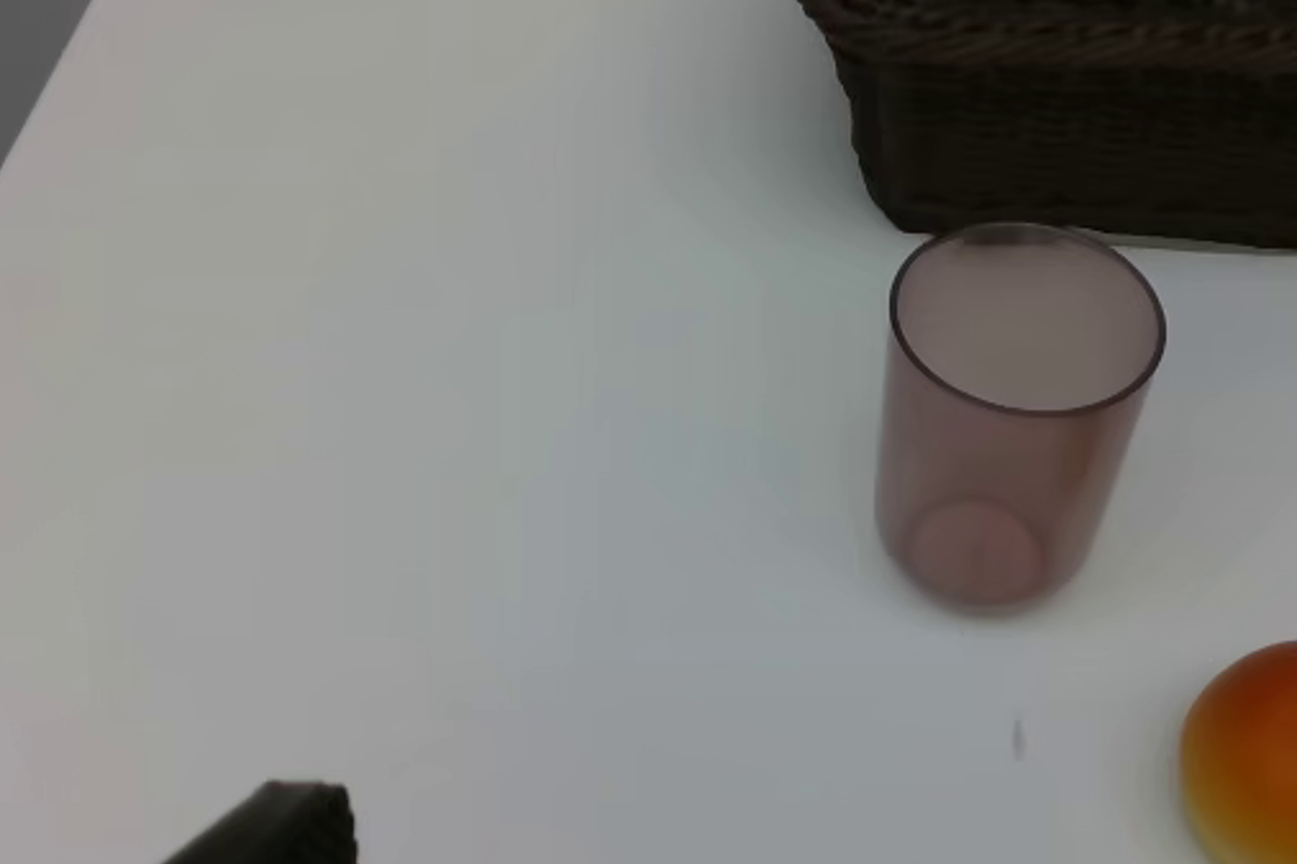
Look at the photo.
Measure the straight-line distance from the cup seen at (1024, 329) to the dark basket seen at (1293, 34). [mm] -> around 128 millimeters
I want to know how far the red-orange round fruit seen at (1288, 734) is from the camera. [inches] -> around 15.3 inches
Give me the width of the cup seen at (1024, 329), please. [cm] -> around 6.3 centimeters
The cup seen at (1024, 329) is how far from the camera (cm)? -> around 43.5 centimeters
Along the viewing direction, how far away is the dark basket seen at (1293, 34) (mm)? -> around 470 millimeters
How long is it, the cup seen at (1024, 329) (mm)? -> around 107 millimeters
